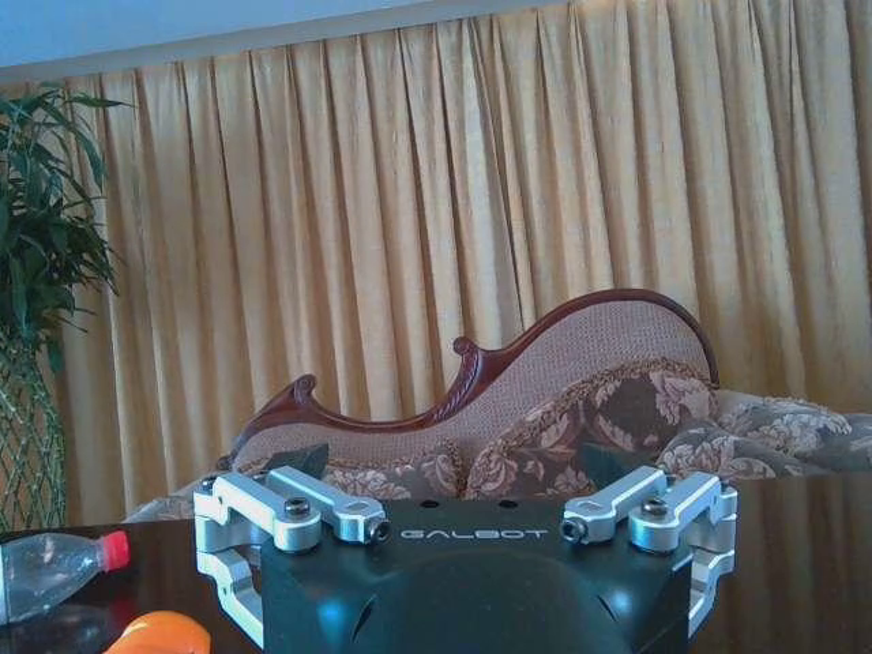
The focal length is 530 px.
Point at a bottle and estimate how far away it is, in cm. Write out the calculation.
Pixel: (56, 567)
Opposite edges: (53, 533), (67, 598)
Size in pixels = √((67 - 53)² + (598 - 533)²) = 66 px
True size ≈ 5.7 cm
Depth = focal length × true size / size in pixels = 530 × 5.7 / 66 = 45.8 cm
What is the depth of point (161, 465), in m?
2.419
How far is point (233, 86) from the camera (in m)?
2.390
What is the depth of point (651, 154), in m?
2.272
